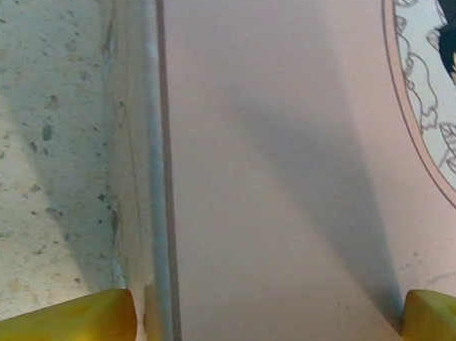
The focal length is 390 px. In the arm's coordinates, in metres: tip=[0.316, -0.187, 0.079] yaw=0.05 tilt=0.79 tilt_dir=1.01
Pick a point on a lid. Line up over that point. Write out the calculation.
Lid: pixel (292, 129)
Where the gripper would land: (266, 312)
Offset right in the image ≈ -0.002 m
Offset up in the image ≈ 0.041 m
Image right, in the arm's axes = (cos(yaw), sin(yaw)) = (cos(0.05), sin(0.05)) = (0.999, 0.050)
Image up, in the arm's axes = (-sin(yaw), cos(yaw)) = (-0.050, 0.999)
Move = offset right × image right + offset up × image up = -0.002 × (0.999, 0.050) + 0.041 × (-0.050, 0.999) = (-0.004, 0.041) m
Target = tip + move = (0.316, -0.187) + (-0.004, 0.041) = (0.312, -0.146) m
Length of the move = √((-0.004)² + 0.041²) = 0.041 m
Lined up before the move (within 0.02 m)? 0.041 ≥ 0.02, so no
